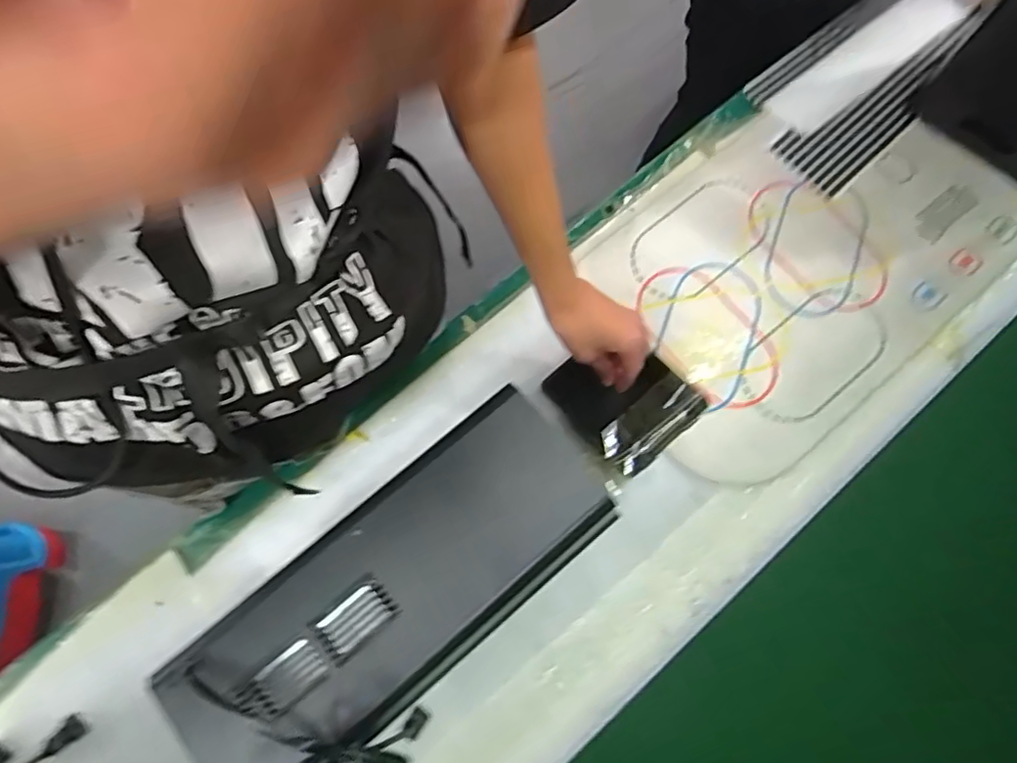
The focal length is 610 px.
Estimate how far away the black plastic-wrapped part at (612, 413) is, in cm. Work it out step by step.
Opposite edges: (569, 358), (663, 451)
Real size ≈ 13.9 cm
Size in the image = √((663 − 569)² + (451 − 358)²) = 132 px
Depth = focal length × real size ÷ size in the image = 610 × 13.9 ÷ 132 = 64.2 cm
